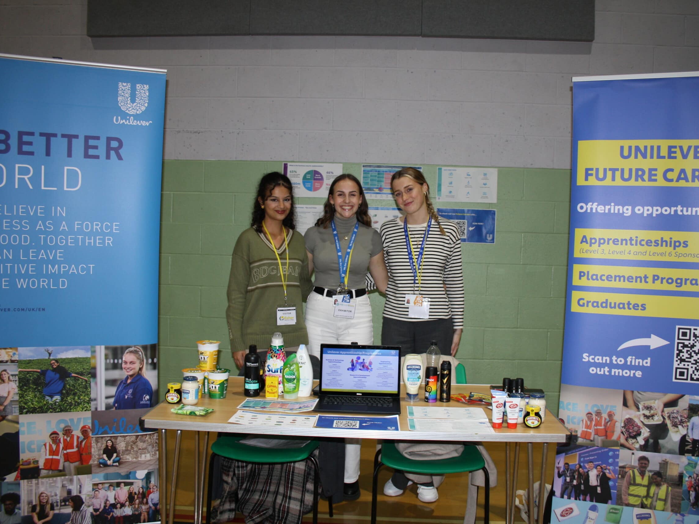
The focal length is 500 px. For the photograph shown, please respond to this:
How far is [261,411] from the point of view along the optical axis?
197cm

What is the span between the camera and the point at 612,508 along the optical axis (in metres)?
2.30

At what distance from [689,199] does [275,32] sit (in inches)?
114

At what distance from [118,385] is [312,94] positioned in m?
2.44

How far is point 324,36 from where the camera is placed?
3742mm

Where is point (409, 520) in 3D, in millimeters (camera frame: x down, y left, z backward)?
(1317, -304, -2550)

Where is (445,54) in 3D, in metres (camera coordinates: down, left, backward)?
(-1.54, -0.71, -3.71)

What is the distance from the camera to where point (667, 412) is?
7.53 feet

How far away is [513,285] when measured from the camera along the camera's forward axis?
148 inches

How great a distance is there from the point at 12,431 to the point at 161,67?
270 centimetres

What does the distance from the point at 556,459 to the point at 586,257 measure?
0.97 meters

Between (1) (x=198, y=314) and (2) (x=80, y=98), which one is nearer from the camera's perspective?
(2) (x=80, y=98)

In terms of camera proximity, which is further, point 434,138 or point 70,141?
point 434,138

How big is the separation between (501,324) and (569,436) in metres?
2.01

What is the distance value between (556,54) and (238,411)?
338 cm

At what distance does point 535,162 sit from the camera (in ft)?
12.2

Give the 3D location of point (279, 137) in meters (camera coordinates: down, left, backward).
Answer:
(-0.93, 0.53, -3.78)

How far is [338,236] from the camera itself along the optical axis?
2874 mm

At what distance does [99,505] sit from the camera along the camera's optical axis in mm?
2349

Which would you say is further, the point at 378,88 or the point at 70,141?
the point at 378,88

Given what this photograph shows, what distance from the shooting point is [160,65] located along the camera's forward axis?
3.84m
